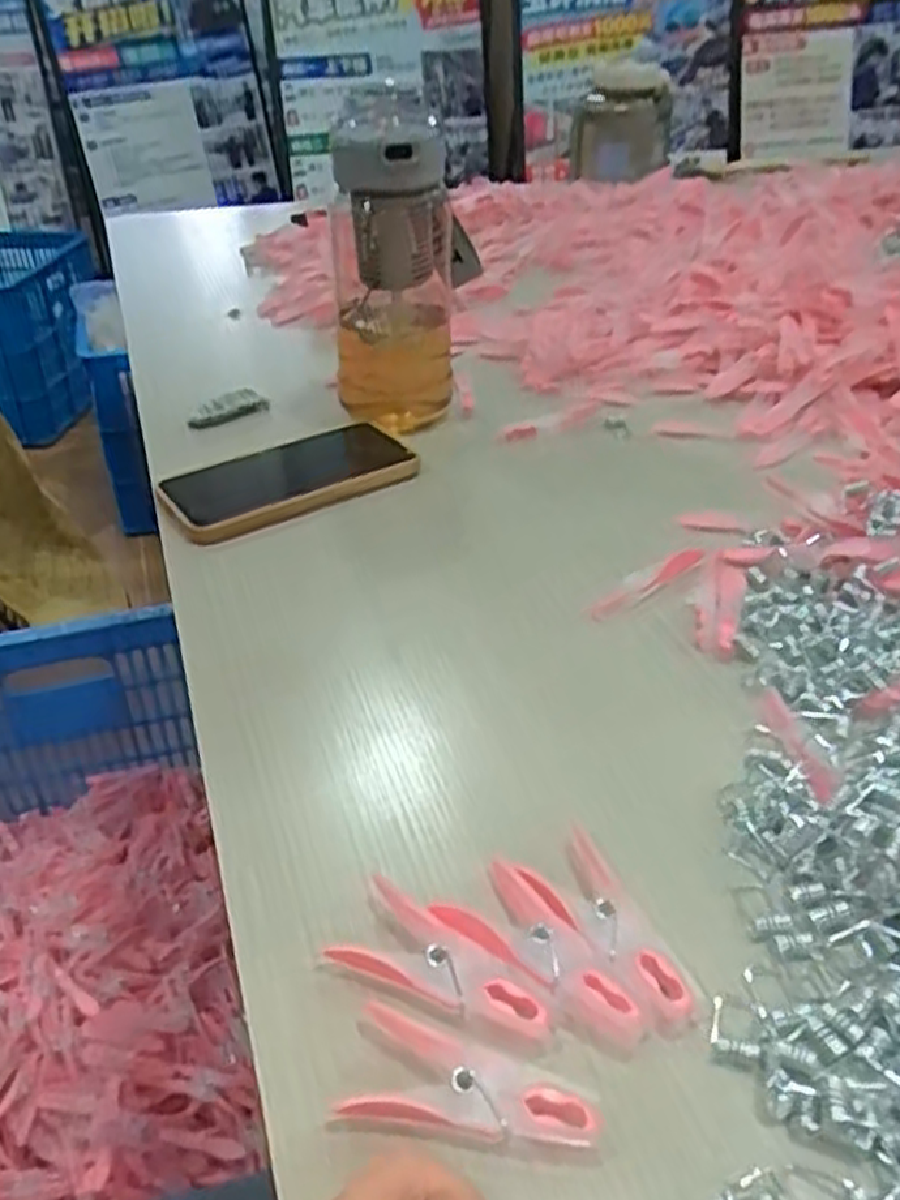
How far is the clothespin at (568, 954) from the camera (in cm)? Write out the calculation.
Edge pixels: (498, 860), (631, 1049)
True size ≈ 7.9 cm
Size in pixels = sqrt((631 - 498)^2 + (1049 - 860)^2) = 231 px
Focal length ≈ 940 px
Depth = focal length * true size / size in pixels = 940 * 7.9 / 231 = 32.1 cm
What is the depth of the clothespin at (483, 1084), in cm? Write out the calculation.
Edge pixels: (333, 1109), (602, 1125)
True size ≈ 8.2 cm
Size in pixels = sqrt((602 - 333)^2 + (1125 - 1109)^2) = 269 px
Depth = focal length * true size / size in pixels = 940 * 8.2 / 269 = 28.7 cm
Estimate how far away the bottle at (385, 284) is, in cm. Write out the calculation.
Edge pixels: (393, 94), (393, 434)
True size ≈ 22.7 cm
Size in pixels = 434 - 94 = 340 px
Depth = focal length * true size / size in pixels = 940 * 22.7 / 340 = 62.8 cm
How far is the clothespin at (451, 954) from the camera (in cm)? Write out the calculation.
Edge pixels: (373, 897), (551, 1015)
True size ≈ 7.2 cm
Size in pixels = sqrt((551 - 373)^2 + (1015 - 897)^2) = 214 px
Depth = focal length * true size / size in pixels = 940 * 7.2 / 214 = 31.6 cm
